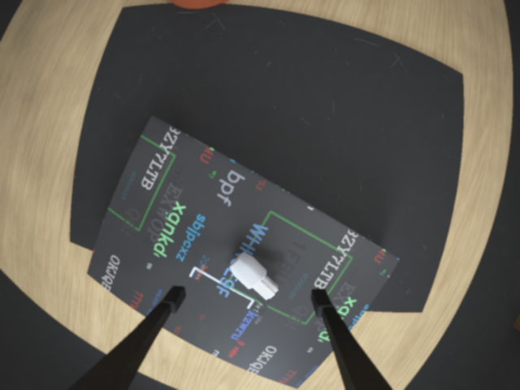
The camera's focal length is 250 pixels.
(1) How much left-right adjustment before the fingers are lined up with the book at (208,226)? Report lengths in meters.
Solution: Seen from the wrist camera, the book at (208,226) is offset from the fingertips by 0.031 meters left.
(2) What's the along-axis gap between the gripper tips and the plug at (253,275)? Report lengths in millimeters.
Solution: The gripper's remaining advance to be level with the plug at (253,275) is 32 millimeters.
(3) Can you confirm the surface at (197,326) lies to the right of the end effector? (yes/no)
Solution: No.
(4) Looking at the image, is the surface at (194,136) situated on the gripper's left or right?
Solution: To grasp the surface at (194,136), the jaws have to slide left.
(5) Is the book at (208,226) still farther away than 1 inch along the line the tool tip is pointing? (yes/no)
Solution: Yes.
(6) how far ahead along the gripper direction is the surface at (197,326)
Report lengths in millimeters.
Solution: The fingertips would come level with the surface at (197,326) after a forward move of 43 millimeters.
